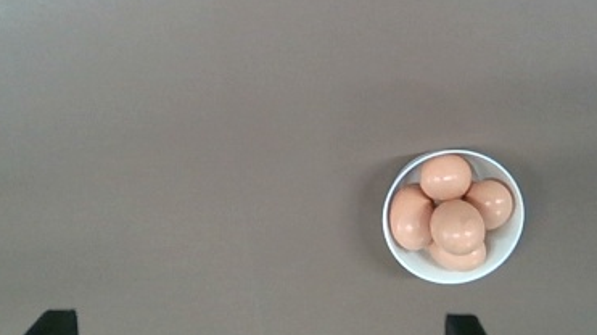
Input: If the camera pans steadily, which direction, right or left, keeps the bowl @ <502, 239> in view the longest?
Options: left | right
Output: right
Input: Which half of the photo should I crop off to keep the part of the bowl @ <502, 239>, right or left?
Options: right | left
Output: left
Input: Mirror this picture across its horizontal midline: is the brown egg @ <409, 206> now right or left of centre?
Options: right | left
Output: right
